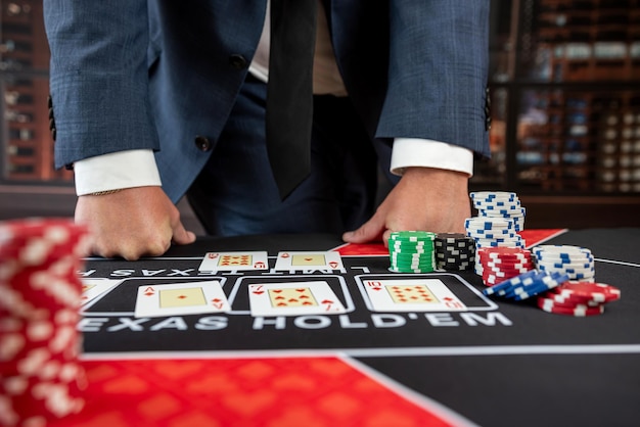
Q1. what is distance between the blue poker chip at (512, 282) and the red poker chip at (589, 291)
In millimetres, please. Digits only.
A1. 48

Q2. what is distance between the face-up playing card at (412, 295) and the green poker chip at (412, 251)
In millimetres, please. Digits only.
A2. 87

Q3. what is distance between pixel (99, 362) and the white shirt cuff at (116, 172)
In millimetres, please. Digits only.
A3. 292

